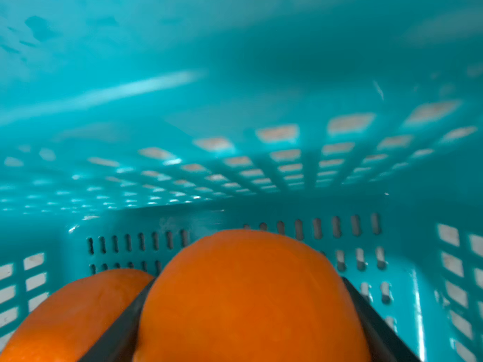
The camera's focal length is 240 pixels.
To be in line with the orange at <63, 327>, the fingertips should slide 74mm to the left.
